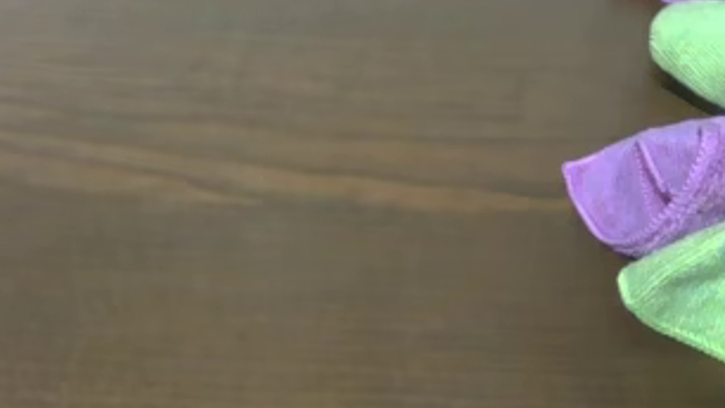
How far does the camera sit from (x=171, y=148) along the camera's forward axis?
0.355m

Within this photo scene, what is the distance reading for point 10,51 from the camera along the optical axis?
41.5cm

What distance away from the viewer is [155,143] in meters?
0.358

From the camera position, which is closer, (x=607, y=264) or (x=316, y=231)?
(x=607, y=264)

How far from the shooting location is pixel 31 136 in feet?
1.198

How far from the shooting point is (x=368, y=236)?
310mm

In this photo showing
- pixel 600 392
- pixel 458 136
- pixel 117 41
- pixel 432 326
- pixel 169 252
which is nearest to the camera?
pixel 600 392

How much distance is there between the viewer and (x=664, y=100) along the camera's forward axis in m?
0.369

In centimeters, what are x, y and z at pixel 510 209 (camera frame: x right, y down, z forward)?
(6.2, 0.3, 31.8)

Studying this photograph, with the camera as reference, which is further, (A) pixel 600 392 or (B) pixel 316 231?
(B) pixel 316 231

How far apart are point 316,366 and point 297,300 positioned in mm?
31

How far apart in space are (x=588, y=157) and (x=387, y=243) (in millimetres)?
100

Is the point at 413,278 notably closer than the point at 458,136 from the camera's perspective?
Yes

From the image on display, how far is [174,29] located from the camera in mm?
428

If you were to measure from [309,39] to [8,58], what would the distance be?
14.5 cm

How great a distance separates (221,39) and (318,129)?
0.092 meters

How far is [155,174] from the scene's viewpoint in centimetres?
34.3

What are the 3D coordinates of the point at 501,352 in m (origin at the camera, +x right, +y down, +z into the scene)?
(0.049, 0.052, 0.265)

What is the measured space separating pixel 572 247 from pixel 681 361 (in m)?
0.065

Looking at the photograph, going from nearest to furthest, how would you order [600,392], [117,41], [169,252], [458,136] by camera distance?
[600,392] < [169,252] < [458,136] < [117,41]

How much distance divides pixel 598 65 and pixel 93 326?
26.8cm

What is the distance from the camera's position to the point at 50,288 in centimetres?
29.8

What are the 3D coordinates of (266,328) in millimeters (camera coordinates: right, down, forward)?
(-33, 45, 279)
